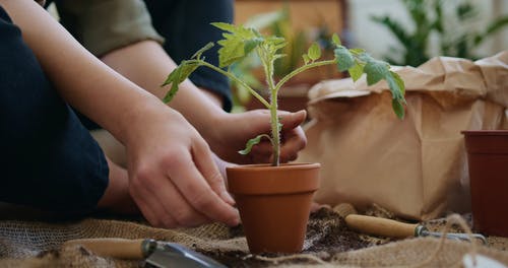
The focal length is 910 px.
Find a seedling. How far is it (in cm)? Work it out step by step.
Pixel: (268, 57)
Opposite edges: (179, 65), (402, 81)
Apparent size = sqrt((402 - 179)**2 + (81 - 65)**2) = 224 px
True size ~ 24.4 cm
Depth = focal length * true size / apparent size = 910 * 24.4 / 224 = 99.1 cm
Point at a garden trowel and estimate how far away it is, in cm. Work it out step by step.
Pixel: (399, 228)
Opposite edges: (345, 221), (486, 240)
Apparent size = sqrt((486 - 345)**2 + (240 - 221)**2) = 142 px
True size ~ 17.5 cm
Depth = focal length * true size / apparent size = 910 * 17.5 / 142 = 112.1 cm
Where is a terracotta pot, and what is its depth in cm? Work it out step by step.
Pixel: (274, 204)
Opposite edges: (272, 166), (276, 252)
Apparent size = sqrt((276 - 272)**2 + (252 - 166)**2) = 86 px
True size ~ 9.6 cm
Depth = focal length * true size / apparent size = 910 * 9.6 / 86 = 101.6 cm
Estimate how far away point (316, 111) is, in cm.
144.8
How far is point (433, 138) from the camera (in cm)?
132.5
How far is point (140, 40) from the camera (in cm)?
142.0
